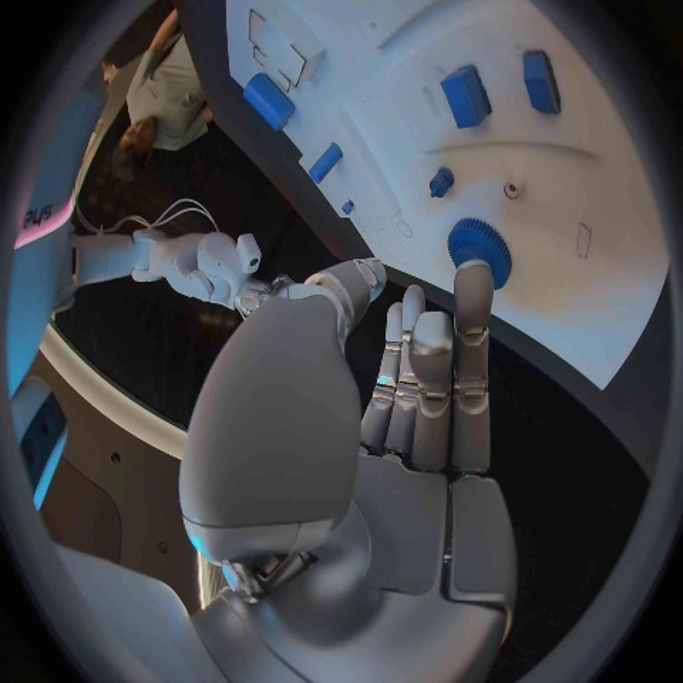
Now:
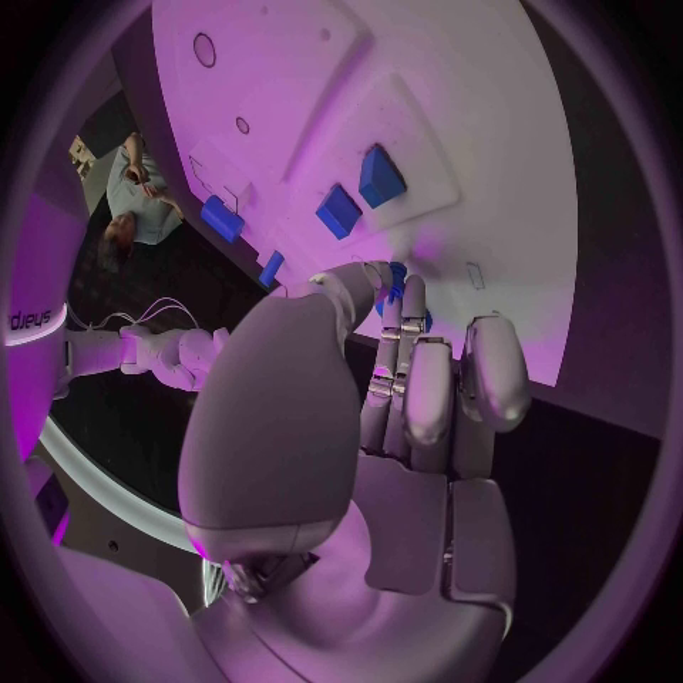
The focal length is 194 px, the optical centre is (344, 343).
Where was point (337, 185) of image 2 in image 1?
[471, 68]
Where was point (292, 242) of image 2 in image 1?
[359, 136]
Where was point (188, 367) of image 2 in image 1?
[206, 274]
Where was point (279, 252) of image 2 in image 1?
[338, 146]
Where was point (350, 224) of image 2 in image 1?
[481, 116]
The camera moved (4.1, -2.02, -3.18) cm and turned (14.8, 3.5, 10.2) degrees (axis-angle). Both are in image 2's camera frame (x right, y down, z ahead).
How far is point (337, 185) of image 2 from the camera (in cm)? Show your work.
Same point in image 1: (471, 68)
Lens distortion: too large to triangulate
Depth by eye ≈ 9.8 cm
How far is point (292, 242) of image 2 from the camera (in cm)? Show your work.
Same point in image 1: (359, 136)
Lens distortion: too large to triangulate
Depth by eye ≈ 21.0 cm
